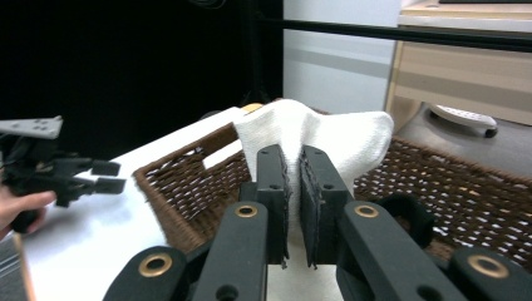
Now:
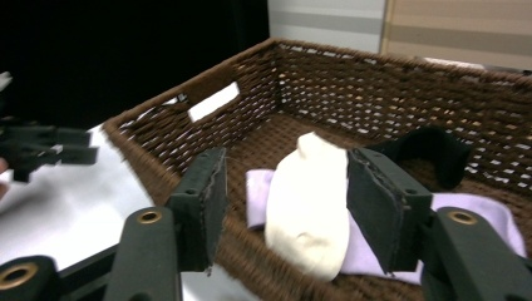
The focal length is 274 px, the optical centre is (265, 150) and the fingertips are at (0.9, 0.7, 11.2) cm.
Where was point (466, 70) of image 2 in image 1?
[434, 151]
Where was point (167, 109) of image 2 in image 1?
[185, 159]
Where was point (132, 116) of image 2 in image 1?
[157, 165]
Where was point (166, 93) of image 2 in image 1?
[187, 147]
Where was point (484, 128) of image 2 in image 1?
[451, 199]
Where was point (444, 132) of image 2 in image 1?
[416, 197]
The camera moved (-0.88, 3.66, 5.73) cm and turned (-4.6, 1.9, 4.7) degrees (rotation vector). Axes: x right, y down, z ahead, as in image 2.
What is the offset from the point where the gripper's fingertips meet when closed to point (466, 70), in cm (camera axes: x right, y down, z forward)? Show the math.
Match in image 1: (434, 151)
Lens distortion: small
With the camera's turn undone = (434, 151) rotated by (4.6, -1.9, -4.7) degrees = (421, 116)
Disparity in y = 116 - 70 = 46 px
Pixels from centre = 116 - 150 = -34 px
Depth = (focal length * move down - pixels from centre * move ahead) / disparity = (274 * 3.66 - (-34) * 5.73) / 46 = (1002.84 - (-194.82)) / 46 = 1197.66 / 46 = 26.0 cm
Right of the camera: about 19.3 cm
Down from the camera: about -7.7 cm
Offset = (right, down, depth) - fingertips = (19.3, -7.7, 26.0) - (0.9, 0.7, 11.2) = (18.4, -8.4, 14.8) cm
Would the fingertips close on that exact spot? no
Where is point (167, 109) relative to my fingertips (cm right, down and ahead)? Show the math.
Match in image 1: (185, 159)
Lens distortion: small
With the camera's turn undone = (185, 159) rotated by (4.6, -1.9, -4.7) degrees = (175, 144)
Disparity in y = 144 - 109 = 35 px
Pixels from centre = 144 - 150 = -6 px
Depth = (focal length * move down - pixels from centre * move ahead) / disparity = (274 * 3.66 - (-6) * 5.73) / 35 = (1002.84 - (-34.38)) / 35 = 1037.22 / 35 = 29.6 cm
Right of the camera = (x - centre x) * depth / focal length = (167 - 265) * 29.6 / 274 = -10.6 cm
Down from the camera = (y - centre y) * depth / focal length = (109 - 150) * 29.6 / 274 = -4.4 cm
Offset = (right, down, depth) - fingertips = (-10.6, -4.4, 29.6) - (0.9, 0.7, 11.2) = (-11.5, -5.1, 18.4) cm
Would the fingertips close on that exact spot? no
